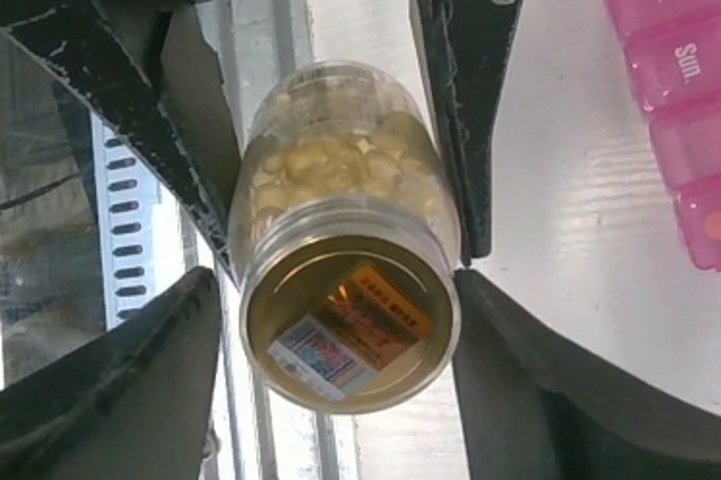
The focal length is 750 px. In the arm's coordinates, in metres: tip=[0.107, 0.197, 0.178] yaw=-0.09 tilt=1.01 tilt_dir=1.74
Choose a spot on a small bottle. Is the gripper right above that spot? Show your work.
Small bottle: at (346, 222)
Going straight down, the gripper lands at: (334, 283)
Offset right in the image: about 0.009 m
Offset up in the image: about 0.011 m
Image right, in the arm's axes = (cos(yaw), sin(yaw)) = (cos(-0.09), sin(-0.09)) = (0.996, -0.090)
Image up, in the arm's axes = (-sin(yaw), cos(yaw)) = (0.090, 0.996)
Move = offset right * image right + offset up * image up = 0.009 * (0.996, -0.090) + 0.011 * (0.090, 0.996) = (0.010, 0.010) m
New position = tip + move = (0.107, 0.197) + (0.010, 0.010) = (0.117, 0.207) m
Length of the move = sqrt(0.010^2 + 0.010^2) = 0.014 m
Lined up (within 0.02 m)? 0.014 < 0.02, so yes
